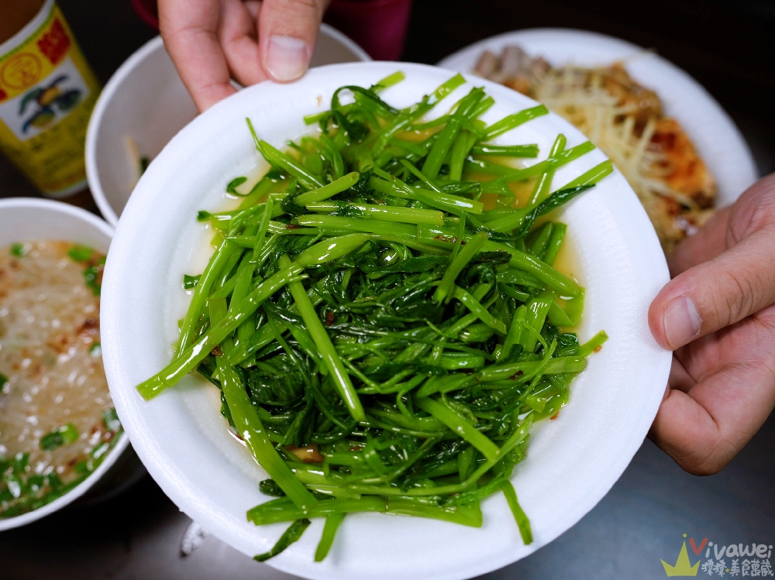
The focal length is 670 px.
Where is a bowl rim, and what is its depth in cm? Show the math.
Pixel: (120, 83)
Edge pixels: (85, 150), (325, 22)
Apparent span = sqrt((325 - 85)^2 + (150 - 22)^2) = 272 px
Real span: about 12.4 cm
Depth = focal length * real span / apparent span = 670 * 12.4 / 272 = 30.5 cm
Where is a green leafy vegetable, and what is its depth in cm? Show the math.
Pixel: (390, 314)
Edge pixels: (266, 558), (471, 90)
Apparent span = sqrt((471 - 266)^2 + (558 - 90)^2) = 511 px
Real span: about 16.7 cm
Depth = focal length * real span / apparent span = 670 * 16.7 / 511 = 21.9 cm
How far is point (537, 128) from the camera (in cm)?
24.3
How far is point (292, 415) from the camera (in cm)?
21.9
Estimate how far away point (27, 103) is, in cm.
28.9
